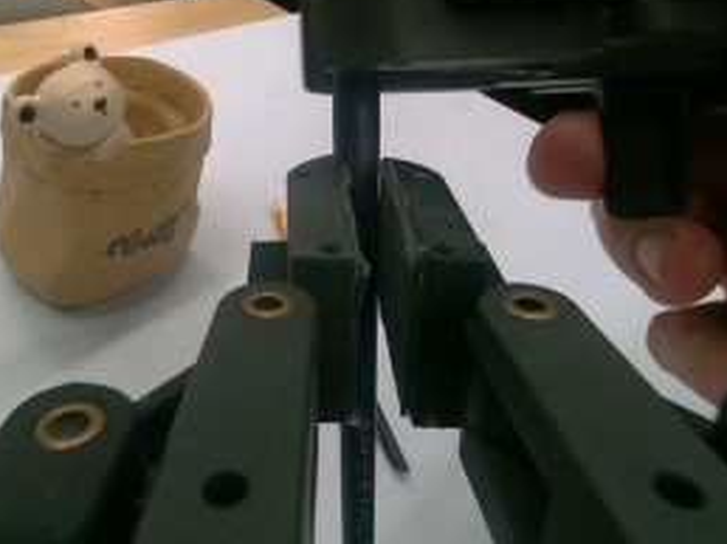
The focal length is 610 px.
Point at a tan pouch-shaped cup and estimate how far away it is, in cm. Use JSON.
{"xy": [102, 207], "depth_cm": 21.9}
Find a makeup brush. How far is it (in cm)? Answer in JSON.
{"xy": [359, 133], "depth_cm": 9.4}
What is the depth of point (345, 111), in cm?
9.4
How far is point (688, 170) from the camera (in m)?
0.121
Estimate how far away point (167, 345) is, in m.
0.244
